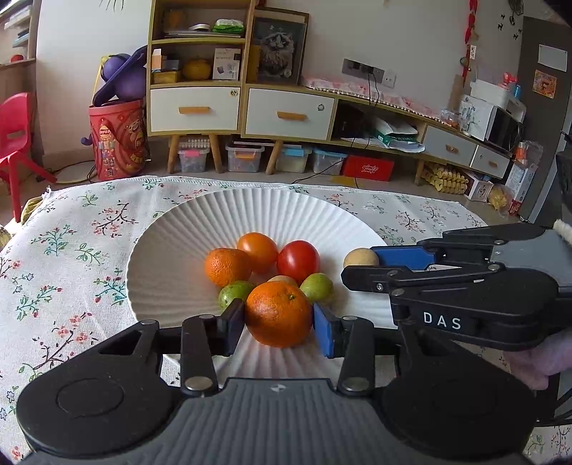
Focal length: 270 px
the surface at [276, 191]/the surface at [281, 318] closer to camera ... The surface at [281, 318].
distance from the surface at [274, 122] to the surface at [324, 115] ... 21.7 cm.
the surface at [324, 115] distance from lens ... 102.0 cm.
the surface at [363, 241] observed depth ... 23.4 cm.
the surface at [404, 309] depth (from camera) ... 11.8 cm.
